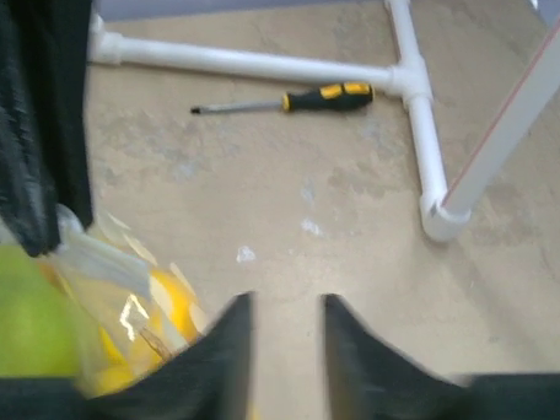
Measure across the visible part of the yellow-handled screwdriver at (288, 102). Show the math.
True size ≈ 19.9 cm
Edges: (191, 112), (374, 94)
Size in the image = √((374 − 191)² + (112 − 94)²) = 184 px
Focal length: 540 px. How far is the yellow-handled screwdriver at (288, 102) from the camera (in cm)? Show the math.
Depth = focal length × true size / size in the image = 540 × 19.9 / 184 = 58.4 cm
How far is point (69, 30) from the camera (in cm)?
14.6
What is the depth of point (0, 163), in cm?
15.3
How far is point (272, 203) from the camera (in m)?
0.518
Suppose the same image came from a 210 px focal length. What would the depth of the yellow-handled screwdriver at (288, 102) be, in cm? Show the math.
Depth = focal length × true size / size in the image = 210 × 19.9 / 184 = 22.7 cm
